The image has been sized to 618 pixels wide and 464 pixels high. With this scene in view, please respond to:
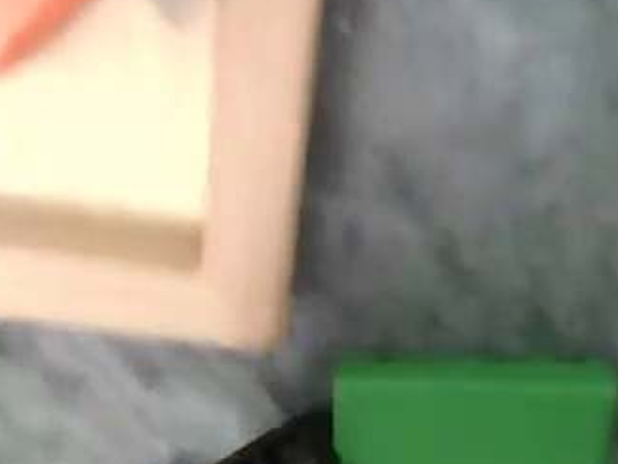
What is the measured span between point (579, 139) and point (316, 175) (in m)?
0.03

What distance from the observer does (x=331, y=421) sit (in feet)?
0.37

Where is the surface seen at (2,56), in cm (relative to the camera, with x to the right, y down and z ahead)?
(-3.2, -1.9, 9.8)

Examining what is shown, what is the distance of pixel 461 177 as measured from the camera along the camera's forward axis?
0.333 ft

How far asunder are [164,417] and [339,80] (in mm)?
53

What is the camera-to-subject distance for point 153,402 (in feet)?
0.39

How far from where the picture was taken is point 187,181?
0.343 feet

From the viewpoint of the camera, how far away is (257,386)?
0.381ft

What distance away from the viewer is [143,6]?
0.321 feet

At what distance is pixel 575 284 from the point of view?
10.4 cm

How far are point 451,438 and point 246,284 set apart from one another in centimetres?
3.4

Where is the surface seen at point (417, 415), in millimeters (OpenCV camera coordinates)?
(14, 24, 108)

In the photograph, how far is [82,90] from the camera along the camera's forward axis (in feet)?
0.34

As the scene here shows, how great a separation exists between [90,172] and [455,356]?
0.05 m

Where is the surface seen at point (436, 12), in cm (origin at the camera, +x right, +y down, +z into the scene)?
(1.4, -2.4, 9.5)

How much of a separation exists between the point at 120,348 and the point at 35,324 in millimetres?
12

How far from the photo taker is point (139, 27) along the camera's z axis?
0.10 metres

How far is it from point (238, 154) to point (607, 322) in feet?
0.17
